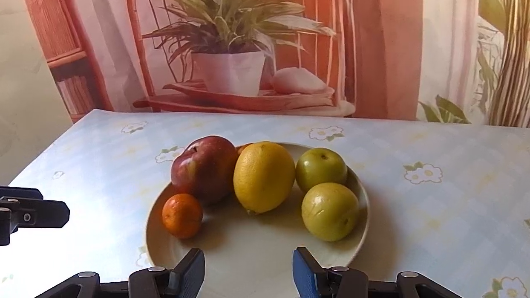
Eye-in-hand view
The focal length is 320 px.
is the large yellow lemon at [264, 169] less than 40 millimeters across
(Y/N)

N.

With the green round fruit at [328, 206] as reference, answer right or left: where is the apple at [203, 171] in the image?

Left.

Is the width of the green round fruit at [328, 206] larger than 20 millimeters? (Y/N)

Y.

